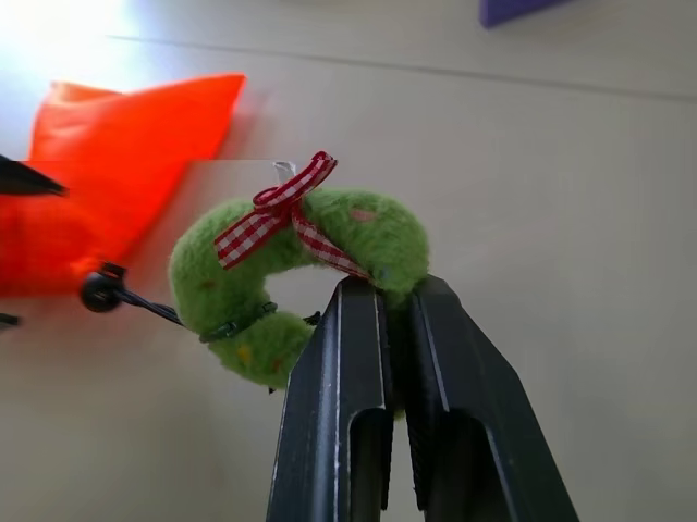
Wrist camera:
At what distance from the camera does the spot at (228,125) appear, in centimeters? Number only.
31.8
Straight-line distance, the spot at (295,199) to the spot at (209,143), in centimeters? Number only.
22.4
am i right that the spot at (209,143) is further from camera than the spot at (267,369)
Yes
Which is farther away in this picture, the spot at (322,202) or the spot at (214,143)?
spot at (214,143)
How far is the spot at (168,185) from me, looking through this camera, in centimeters? Number only.
26.3
Work out how far the spot at (295,199) is from the camera's viewpoint. (in centimeters) Number only.
8.9
